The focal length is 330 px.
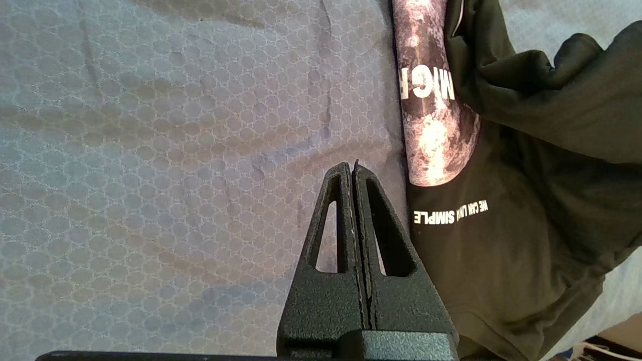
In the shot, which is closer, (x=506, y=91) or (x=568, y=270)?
(x=506, y=91)

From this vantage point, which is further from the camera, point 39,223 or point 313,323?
point 39,223

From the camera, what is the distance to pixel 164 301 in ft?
0.499

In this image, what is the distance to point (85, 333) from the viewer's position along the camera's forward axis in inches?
5.36

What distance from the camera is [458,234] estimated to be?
0.230 metres

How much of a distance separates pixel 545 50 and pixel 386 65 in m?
0.202

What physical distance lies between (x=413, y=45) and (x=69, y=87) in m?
0.180

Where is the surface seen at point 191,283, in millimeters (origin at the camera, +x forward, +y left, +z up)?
(159, 62, -48)

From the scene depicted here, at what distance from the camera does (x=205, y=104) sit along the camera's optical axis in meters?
0.156

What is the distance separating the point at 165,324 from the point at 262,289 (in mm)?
49

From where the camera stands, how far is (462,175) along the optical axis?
22.8 centimetres

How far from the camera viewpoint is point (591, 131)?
0.204 m

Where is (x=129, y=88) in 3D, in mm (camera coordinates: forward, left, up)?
(139, 82, 41)

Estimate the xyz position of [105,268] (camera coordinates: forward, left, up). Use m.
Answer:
(0.139, 0.092, -0.036)

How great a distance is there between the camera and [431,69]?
20.3 cm

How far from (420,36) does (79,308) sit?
22.7 cm

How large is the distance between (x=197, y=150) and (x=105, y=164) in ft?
0.126

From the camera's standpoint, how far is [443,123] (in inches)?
8.23

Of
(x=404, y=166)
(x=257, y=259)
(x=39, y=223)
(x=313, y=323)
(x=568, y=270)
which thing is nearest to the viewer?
(x=313, y=323)

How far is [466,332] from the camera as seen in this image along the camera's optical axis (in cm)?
24.9

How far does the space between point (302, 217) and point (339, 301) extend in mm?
116

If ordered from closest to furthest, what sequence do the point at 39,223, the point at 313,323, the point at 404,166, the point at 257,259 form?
the point at 313,323
the point at 39,223
the point at 257,259
the point at 404,166
